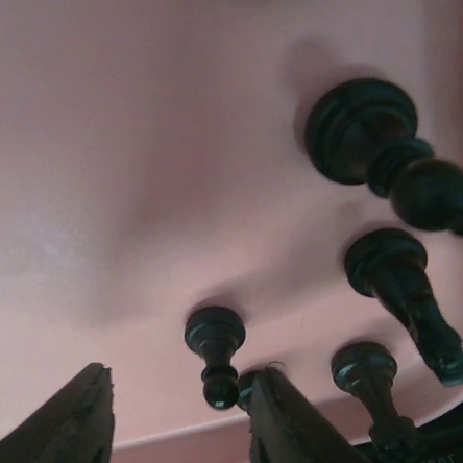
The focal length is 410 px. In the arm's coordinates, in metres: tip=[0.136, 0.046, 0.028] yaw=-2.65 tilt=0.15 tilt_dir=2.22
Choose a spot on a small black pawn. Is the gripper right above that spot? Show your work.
Small black pawn: pixel (215, 351)
Where the gripper would land: (185, 349)
Offset right in the picture ~ 0.008 m
Offset up in the picture ~ 0.004 m
Picture right, in the arm's axes = (cos(yaw), sin(yaw)) = (cos(-2.65), sin(-2.65)) = (-0.882, -0.472)
Picture up, in the arm's axes = (-sin(yaw), cos(yaw)) = (0.472, -0.882)
Move = offset right * picture right + offset up * picture up = 0.008 * (-0.882, -0.472) + 0.004 * (0.472, -0.882) = (-0.005, -0.007) m
Goal = tip + move = (0.136, 0.046) + (-0.005, -0.007) = (0.131, 0.039) m
Distance to move = sqrt((-0.005)**2 + (-0.007)**2) = 0.009 m
Lined up (within 0.02 m)? 0.009 < 0.02, so yes
